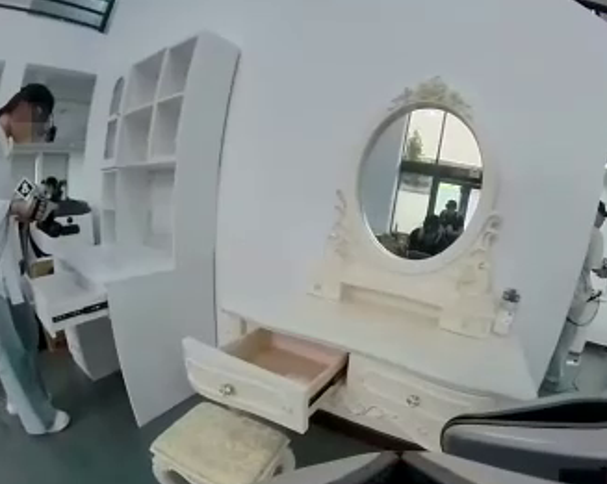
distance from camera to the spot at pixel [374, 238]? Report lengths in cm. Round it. I'd estimate 105cm.
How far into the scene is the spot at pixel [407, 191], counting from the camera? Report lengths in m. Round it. 1.00m, roughly.
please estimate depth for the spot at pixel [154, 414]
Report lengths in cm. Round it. It's 131cm away.
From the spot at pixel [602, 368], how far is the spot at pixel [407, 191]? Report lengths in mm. ~3385mm
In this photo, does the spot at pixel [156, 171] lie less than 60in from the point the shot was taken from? No
